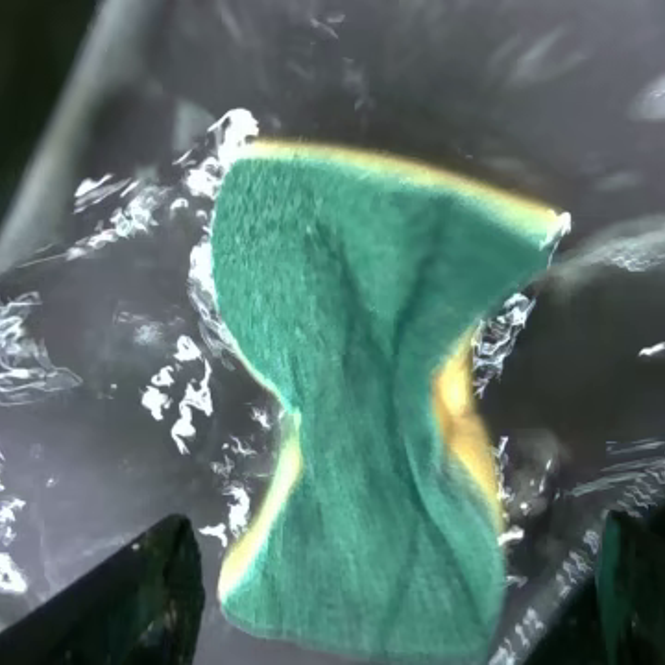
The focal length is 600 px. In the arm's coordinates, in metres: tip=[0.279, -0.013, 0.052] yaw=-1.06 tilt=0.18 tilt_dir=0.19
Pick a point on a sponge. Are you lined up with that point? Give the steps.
Sponge: at (362, 370)
Spot straight below the gripper: (388, 452)
Offset right in the picture ≈ -0.006 m
Offset up in the picture ≈ 0.018 m
Picture right, in the arm's axes = (cos(yaw), sin(yaw)) = (cos(-1.06), sin(-1.06)) = (0.489, -0.872)
Picture up, in the arm's axes = (-sin(yaw), cos(yaw)) = (0.872, 0.489)
Move = offset right × picture right + offset up × picture up = -0.006 × (0.489, -0.872) + 0.018 × (0.872, 0.489) = (0.013, 0.014) m
Target = tip + move = (0.279, -0.013) + (0.013, 0.014) = (0.292, 0.001) m
Distance to move = √(0.013² + 0.014²) = 0.019 m
Lined up (within 0.02 m)? 0.019 < 0.02, so yes
